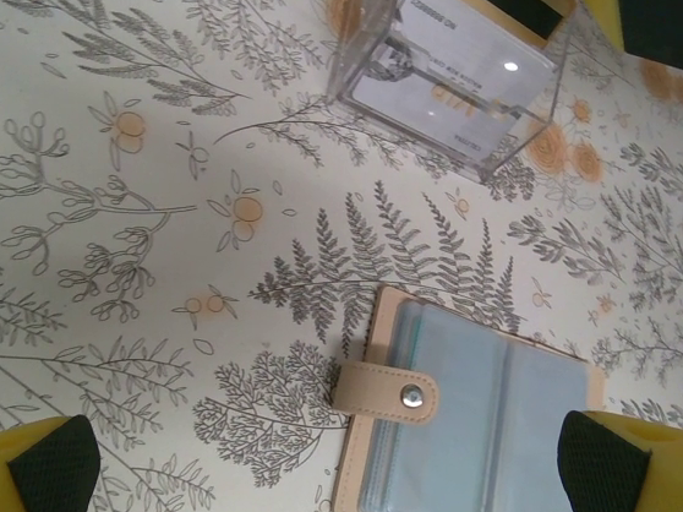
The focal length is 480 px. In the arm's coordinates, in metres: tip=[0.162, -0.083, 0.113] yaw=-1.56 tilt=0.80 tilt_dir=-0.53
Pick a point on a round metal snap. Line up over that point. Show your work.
Round metal snap: pixel (409, 395)
Going straight down, the gripper lands at: (199, 401)
Error right in the image ≈ 0.085 m
Error up in the image ≈ 0.000 m
Image right, in the arm's axes = (cos(yaw), sin(yaw)) = (cos(-1.56), sin(-1.56)) = (0.011, -1.000)
Image up, in the arm's axes = (-sin(yaw), cos(yaw)) = (1.000, 0.011)
Move = error right × image right + error up × image up = 0.085 × (0.011, -1.000) + 0.000 × (1.000, 0.011) = (0.001, -0.085) m
New position = tip + move = (0.162, -0.083) + (0.001, -0.085) = (0.163, -0.168) m
Distance to move = √(0.001² + (-0.085)²) = 0.085 m
Lined up before the move (within 0.02 m)? 0.085 ≥ 0.02, so no
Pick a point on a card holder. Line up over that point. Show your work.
Card holder: pixel (464, 469)
Going straight down, the gripper lands at: (199, 401)
Error right in the image ≈ 0.125 m
Error up in the image ≈ -0.036 m
Image right, in the arm's axes = (cos(yaw), sin(yaw)) = (cos(-1.56), sin(-1.56)) = (0.011, -1.000)
Image up, in the arm's axes = (-sin(yaw), cos(yaw)) = (1.000, 0.011)
Move = error right × image right + error up × image up = 0.125 × (0.011, -1.000) + (-0.036) × (1.000, 0.011) = (-0.035, -0.125) m
New position = tip + move = (0.162, -0.083) + (-0.035, -0.125) = (0.127, -0.208) m
Distance to move = √((-0.035)² + (-0.125)²) = 0.130 m
Lined up before the move (within 0.02 m)? 0.130 ≥ 0.02, so no
